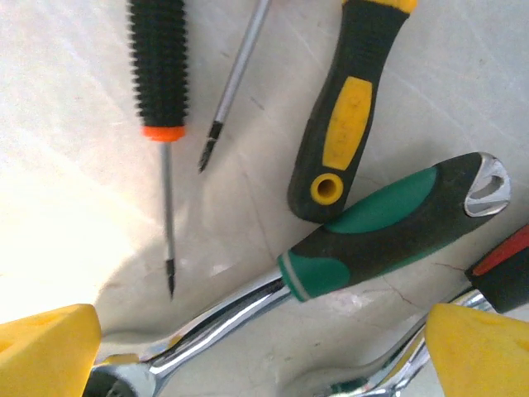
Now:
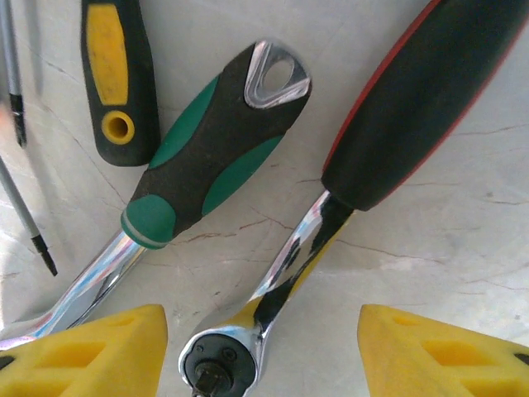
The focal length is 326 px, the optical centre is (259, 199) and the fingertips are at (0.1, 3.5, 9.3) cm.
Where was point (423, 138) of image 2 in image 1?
out of view
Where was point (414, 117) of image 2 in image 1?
out of view
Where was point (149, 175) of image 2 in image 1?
[335, 239]
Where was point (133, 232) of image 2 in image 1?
[295, 285]
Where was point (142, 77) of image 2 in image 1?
[361, 149]
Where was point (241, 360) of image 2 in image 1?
out of view
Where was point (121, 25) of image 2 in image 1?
[371, 102]
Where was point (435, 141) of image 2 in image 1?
out of view
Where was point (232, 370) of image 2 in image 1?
out of view
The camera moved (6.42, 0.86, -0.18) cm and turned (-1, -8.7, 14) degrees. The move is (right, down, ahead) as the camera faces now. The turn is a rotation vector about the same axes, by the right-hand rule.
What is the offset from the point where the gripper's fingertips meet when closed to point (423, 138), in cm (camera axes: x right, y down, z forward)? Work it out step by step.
In image 1: out of view, so can't triangulate
Estimated depth ≈ 8.0 cm
Right of the camera = (x - centre x) × depth / focal length = (423 - 259) × 8.0 / 326 = 4.0 cm
Down from the camera = (y - centre y) × depth / focal length = (138 - 199) × 8.0 / 326 = -1.5 cm
From the fingertips = (right, down, depth) - fingertips = (4.0, -1.5, 8.0) - (0.1, 3.5, 9.3) = (3.9, -5.0, -1.3) cm
Between the fingers? no
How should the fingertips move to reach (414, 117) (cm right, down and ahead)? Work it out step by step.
In image 1: out of view, so can't triangulate
Estimated depth ≈ 7.7 cm
Right of the camera = (x - centre x) × depth / focal length = (414 - 259) × 7.7 / 326 = 3.7 cm
Down from the camera = (y - centre y) × depth / focal length = (117 - 199) × 7.7 / 326 = -1.9 cm
From the fingertips = (right, down, depth) - fingertips = (3.7, -1.9, 7.7) - (0.1, 3.5, 9.3) = (3.6, -5.4, -1.6) cm
Between the fingers? no
